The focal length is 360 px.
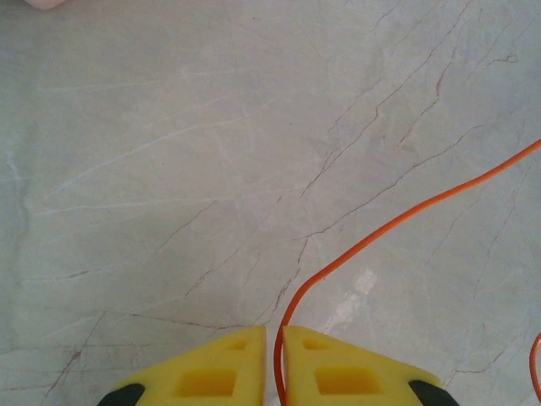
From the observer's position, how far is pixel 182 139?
122 millimetres

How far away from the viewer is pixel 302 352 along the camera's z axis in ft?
0.241

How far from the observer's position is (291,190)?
133mm

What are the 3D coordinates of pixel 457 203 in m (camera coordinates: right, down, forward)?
(0.082, 0.000, 0.158)

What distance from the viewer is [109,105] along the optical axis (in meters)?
0.116

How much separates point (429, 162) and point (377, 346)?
3.13 inches

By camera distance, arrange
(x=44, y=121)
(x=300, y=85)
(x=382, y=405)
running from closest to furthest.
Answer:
(x=382, y=405) < (x=44, y=121) < (x=300, y=85)

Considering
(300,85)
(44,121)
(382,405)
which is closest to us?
(382,405)

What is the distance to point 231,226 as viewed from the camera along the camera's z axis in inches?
4.88

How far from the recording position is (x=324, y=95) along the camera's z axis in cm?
14.2

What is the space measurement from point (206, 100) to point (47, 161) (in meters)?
0.054

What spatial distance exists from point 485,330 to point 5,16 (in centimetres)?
21.1

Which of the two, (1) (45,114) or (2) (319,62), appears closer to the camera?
(1) (45,114)

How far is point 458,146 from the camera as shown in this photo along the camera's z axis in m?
0.162

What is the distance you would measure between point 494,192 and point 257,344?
14.3 centimetres

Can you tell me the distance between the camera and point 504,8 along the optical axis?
0.596ft

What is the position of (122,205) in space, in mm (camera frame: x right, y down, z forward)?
(-46, 1, 113)

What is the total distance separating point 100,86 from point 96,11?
0.025 metres

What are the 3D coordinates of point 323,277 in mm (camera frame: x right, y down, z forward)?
(20, 27, 133)

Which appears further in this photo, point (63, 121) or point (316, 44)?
point (316, 44)

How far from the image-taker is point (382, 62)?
0.501 ft

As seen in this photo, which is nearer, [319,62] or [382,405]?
[382,405]

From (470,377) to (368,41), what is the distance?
0.148 m
